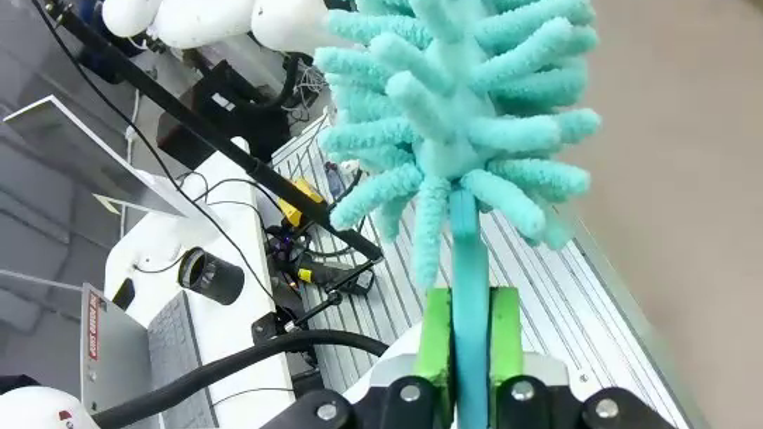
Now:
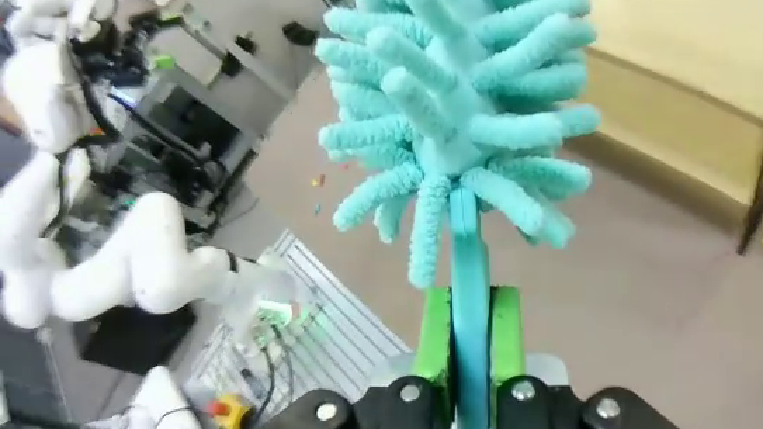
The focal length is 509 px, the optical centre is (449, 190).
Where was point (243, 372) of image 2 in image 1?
[327, 165]
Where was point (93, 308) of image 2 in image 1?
[199, 34]
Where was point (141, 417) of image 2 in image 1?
[196, 182]
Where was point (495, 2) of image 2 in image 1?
moved
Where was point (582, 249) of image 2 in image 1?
[755, 108]
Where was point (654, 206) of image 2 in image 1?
out of view
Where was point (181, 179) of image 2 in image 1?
hidden
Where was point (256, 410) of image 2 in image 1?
[323, 206]
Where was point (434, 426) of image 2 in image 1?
on the gripper
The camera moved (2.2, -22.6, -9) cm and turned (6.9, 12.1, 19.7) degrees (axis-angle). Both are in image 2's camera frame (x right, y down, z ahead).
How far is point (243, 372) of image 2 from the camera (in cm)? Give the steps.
Same point in image 1: (327, 165)
Lens distortion: too large to triangulate
Estimated depth ~ 108.0 cm
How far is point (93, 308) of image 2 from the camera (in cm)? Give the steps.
Same point in image 1: (199, 34)
Lens distortion: too large to triangulate
Estimated depth ~ 82.2 cm
